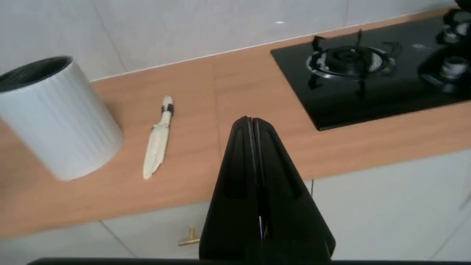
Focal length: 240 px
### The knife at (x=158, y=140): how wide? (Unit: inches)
It's about 1.6 inches across.

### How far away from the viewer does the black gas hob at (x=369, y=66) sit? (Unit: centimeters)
The camera is 55.1 centimeters from the black gas hob at (x=369, y=66).

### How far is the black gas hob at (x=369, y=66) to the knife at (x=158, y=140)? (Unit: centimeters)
It comes to 49.4 centimeters.

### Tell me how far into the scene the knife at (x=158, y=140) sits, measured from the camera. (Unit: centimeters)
The depth is 47.8 centimeters.

